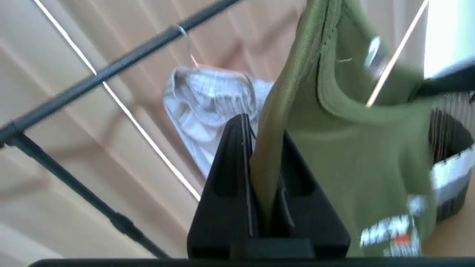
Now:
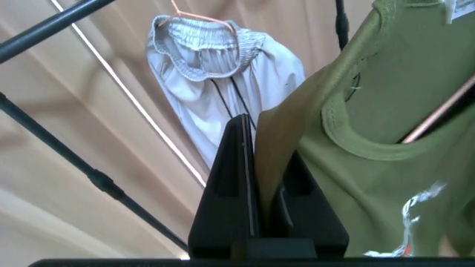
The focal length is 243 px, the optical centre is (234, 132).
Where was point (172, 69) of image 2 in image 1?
[188, 113]
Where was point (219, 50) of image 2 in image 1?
[234, 97]
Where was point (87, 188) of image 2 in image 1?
[103, 229]
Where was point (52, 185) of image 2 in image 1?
[70, 227]
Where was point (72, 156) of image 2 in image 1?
[96, 201]
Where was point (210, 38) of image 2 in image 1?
[225, 86]
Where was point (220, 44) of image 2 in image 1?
[235, 91]
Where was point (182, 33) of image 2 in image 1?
[199, 82]
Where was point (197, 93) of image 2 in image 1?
[212, 135]
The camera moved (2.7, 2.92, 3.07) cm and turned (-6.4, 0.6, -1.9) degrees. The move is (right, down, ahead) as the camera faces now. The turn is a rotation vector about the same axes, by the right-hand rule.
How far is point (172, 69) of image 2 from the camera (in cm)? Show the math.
Same point in image 1: (188, 113)
Lens distortion: small
Corrected for the turn = (188, 113) rotated by (6.4, -0.6, 1.9) degrees = (186, 84)
Shift in y = 84 - 69 = 15 px
Pixels from centre = 84 - 132 = -48 px
Depth = (focal length * move down - pixels from centre * move ahead) / shift = (243 * 2.92 - (-48) * 3.07) / 15 = (709.56 - (-147.36)) / 15 = 856.92 / 15 = 57.1 cm
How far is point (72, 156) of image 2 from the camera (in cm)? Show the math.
Same point in image 1: (96, 201)
Lens distortion: small
Corrected for the turn = (96, 201) rotated by (6.4, -0.6, 1.9) degrees = (94, 168)
Shift in x = 94 - 72 = 22 px
Pixels from centre = 94 - 234 = -140 px
Depth = (focal length * move right - pixels from centre * move ahead) / shift = (243 * 2.7 - (-140) * 3.07) / 22 = (656.1 - (-429.8)) / 22 = 1085.9 / 22 = 49.4 cm
